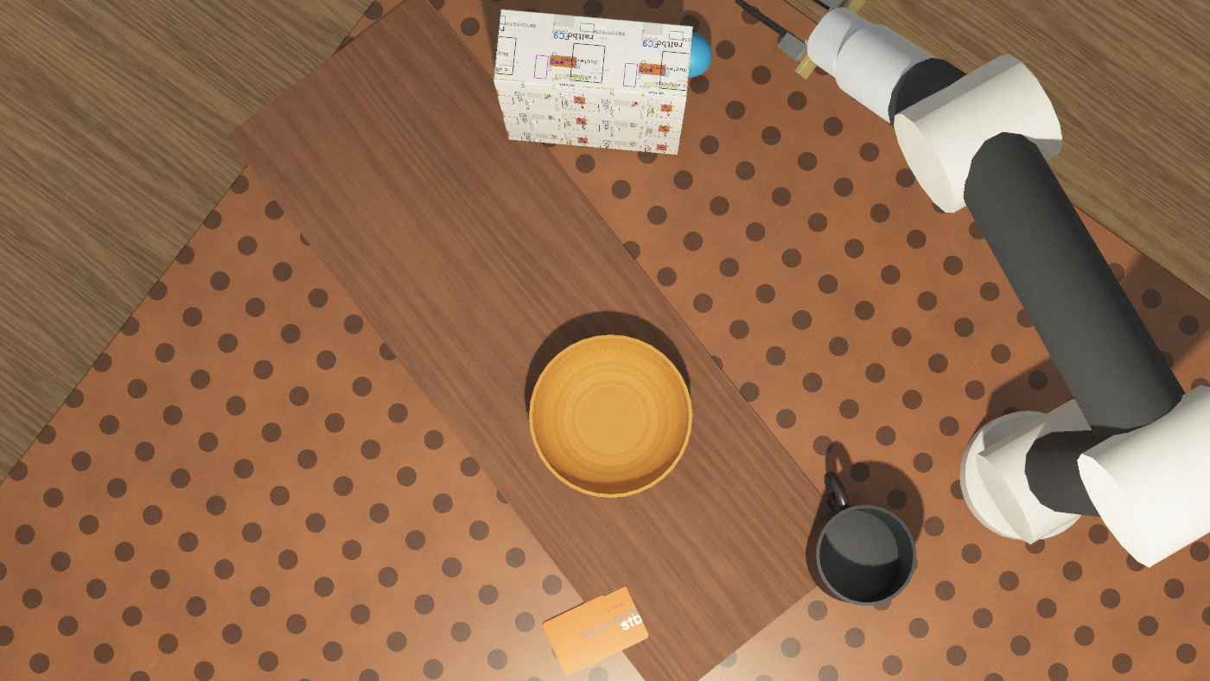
From where the picture was taken, the card at pixel (595, 630) is about 1.6 metres away.
The bowl at pixel (610, 416) sits 1.7 metres from the camera.
The box at pixel (592, 80) has a depth from the camera of 1.5 metres.
The vector from pixel (589, 619) to the bowl at pixel (610, 416) has a length of 0.2 metres.
The depth of the mug at pixel (859, 550) exceeds that of pixel (1143, 499) by 0.5 metres.
